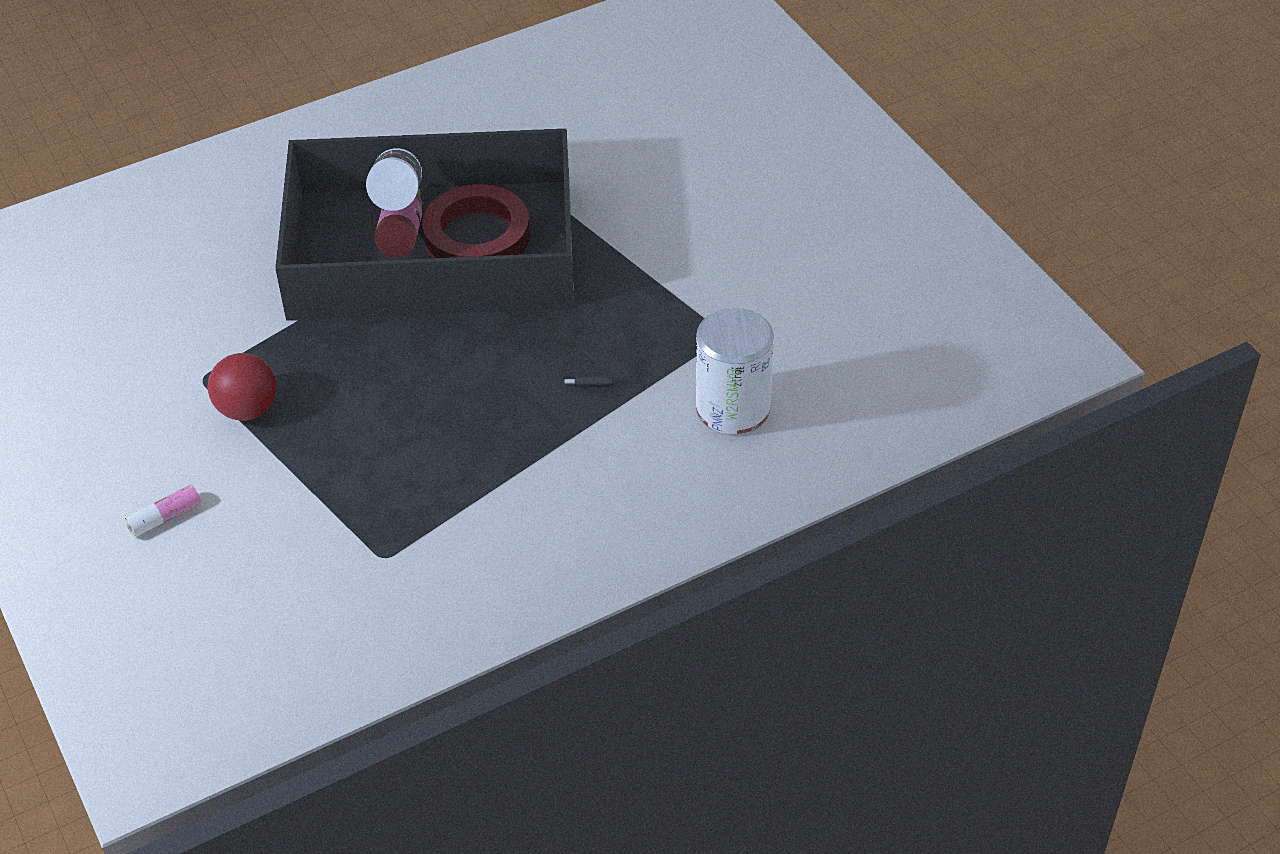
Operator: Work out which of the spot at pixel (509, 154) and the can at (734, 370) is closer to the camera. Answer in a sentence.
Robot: The can at (734, 370) is in front.
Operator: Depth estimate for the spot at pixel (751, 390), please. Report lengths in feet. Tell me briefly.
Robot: Somewhere near 6.3 ft.
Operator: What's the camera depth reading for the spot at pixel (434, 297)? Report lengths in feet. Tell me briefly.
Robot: Roughly 6.8 ft.
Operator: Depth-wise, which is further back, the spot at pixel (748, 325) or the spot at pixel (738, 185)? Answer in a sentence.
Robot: The spot at pixel (738, 185) lies farther out.
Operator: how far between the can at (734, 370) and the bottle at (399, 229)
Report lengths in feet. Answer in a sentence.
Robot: It comes to 1.3 ft.
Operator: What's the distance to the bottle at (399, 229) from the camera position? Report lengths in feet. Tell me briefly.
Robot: About 6.8 ft from the camera.
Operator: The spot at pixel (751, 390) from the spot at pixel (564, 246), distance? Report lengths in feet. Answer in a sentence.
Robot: I get 1.1 ft.
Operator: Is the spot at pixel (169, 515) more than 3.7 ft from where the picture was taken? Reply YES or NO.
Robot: YES
